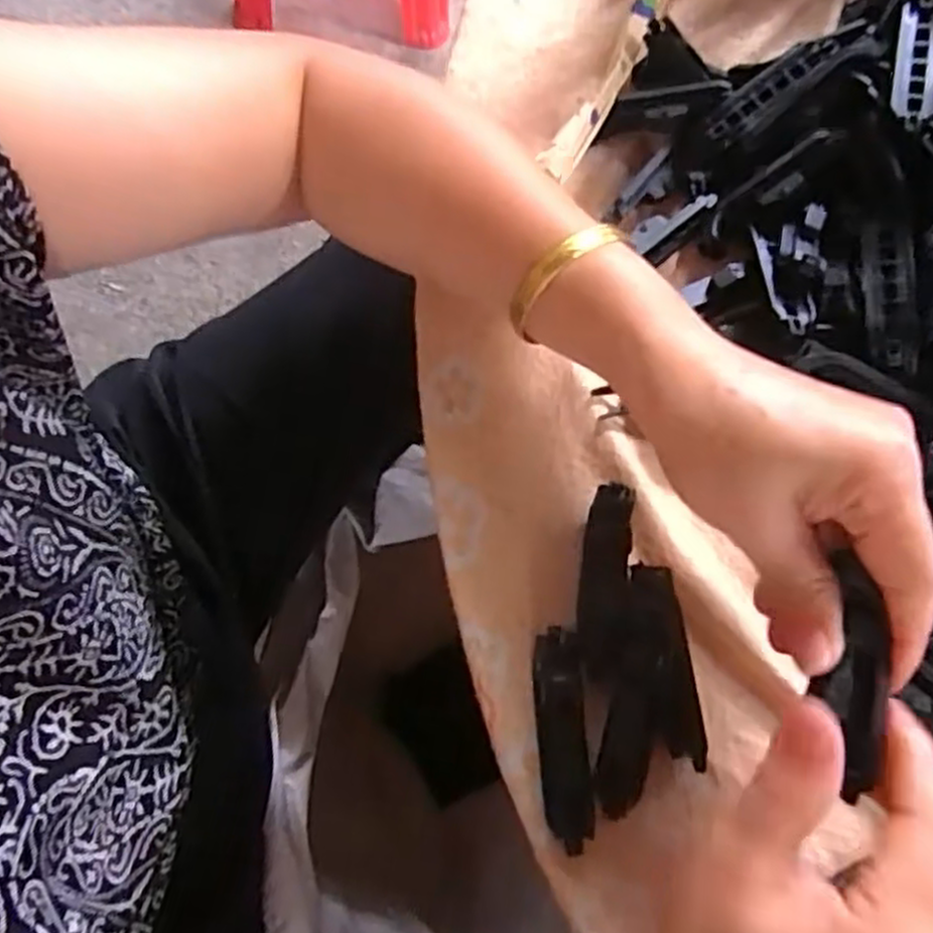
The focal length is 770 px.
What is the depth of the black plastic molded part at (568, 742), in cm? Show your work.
Endpoints: (554, 626), (572, 857)
Physical span ≈ 8.5 cm
Span in the image = √((572 − 554)² + (857 − 626)²) = 232 px
Distance = focal length × physical span / span in the image = 770 × 8.5 / 232 = 28.2 cm
